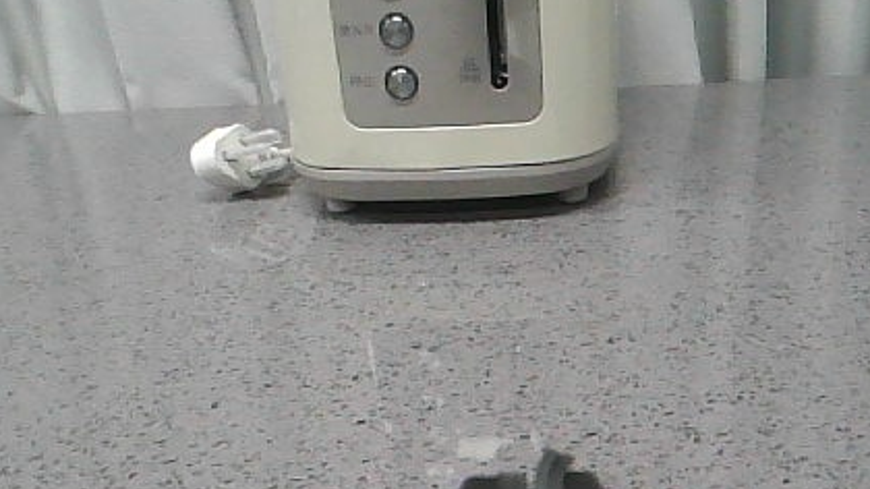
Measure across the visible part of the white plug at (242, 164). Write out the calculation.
True size ≈ 3.2 cm
Edge pixels: (234, 124), (247, 189)
Size in the image = √((247 - 234)² + (189 - 124)²) = 66 px
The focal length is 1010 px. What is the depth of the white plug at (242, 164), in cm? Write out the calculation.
Depth = focal length × true size / size in the image = 1010 × 3.2 / 66 = 49.0 cm
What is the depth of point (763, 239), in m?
0.41
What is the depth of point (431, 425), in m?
0.29
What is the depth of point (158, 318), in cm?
37.1
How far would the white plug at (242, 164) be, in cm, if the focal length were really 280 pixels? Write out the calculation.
Depth = focal length × true size / size in the image = 280 × 3.2 / 66 = 13.6 cm
